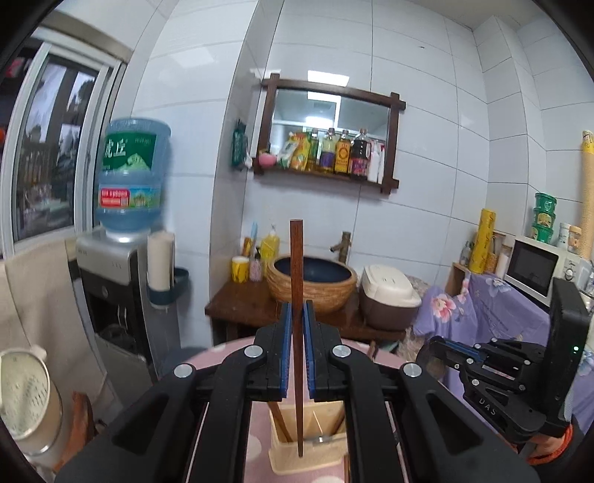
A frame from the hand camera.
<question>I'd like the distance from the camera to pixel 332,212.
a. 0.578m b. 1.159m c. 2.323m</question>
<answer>b. 1.159m</answer>
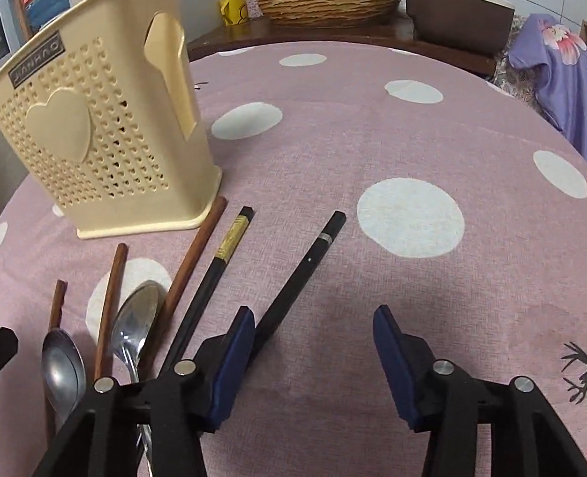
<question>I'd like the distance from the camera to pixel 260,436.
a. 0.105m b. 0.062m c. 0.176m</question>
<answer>a. 0.105m</answer>
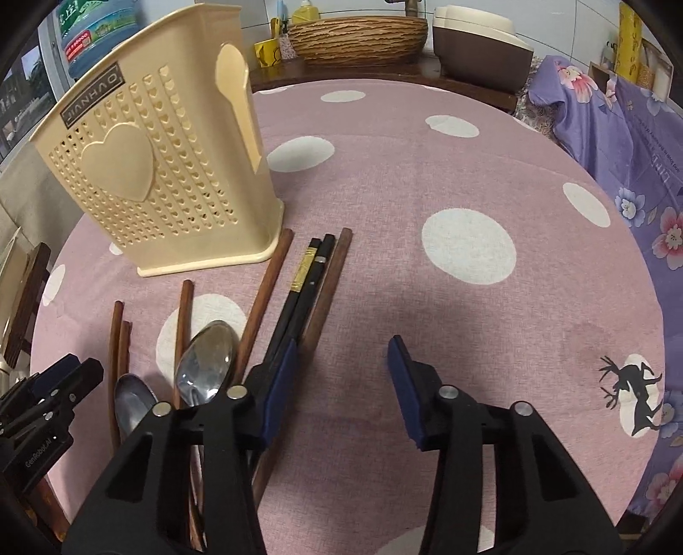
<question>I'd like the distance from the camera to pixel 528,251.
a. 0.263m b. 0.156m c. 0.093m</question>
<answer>b. 0.156m</answer>
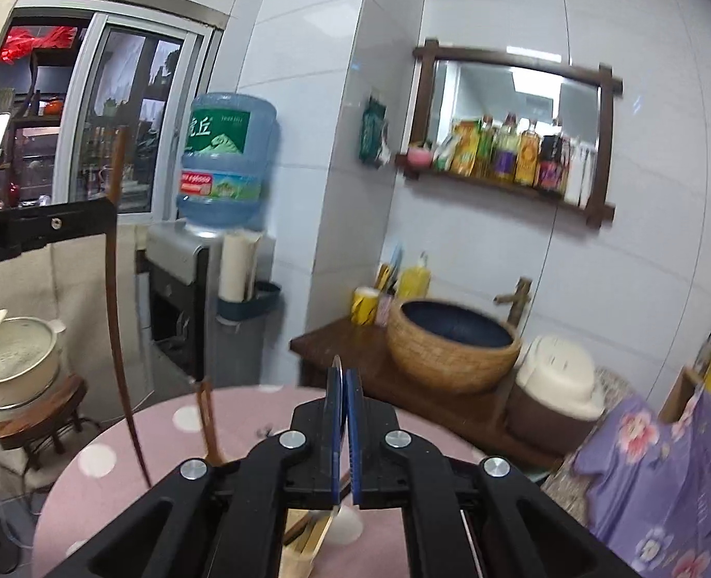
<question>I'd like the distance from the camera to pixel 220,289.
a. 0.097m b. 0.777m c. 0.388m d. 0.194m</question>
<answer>b. 0.777m</answer>
